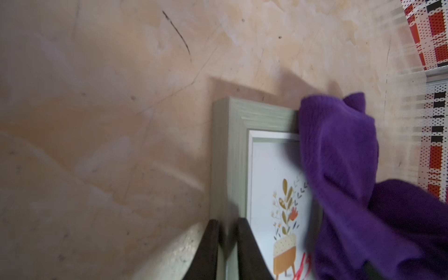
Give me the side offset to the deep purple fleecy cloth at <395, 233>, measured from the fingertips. Approximately 4.3 inches to the right.
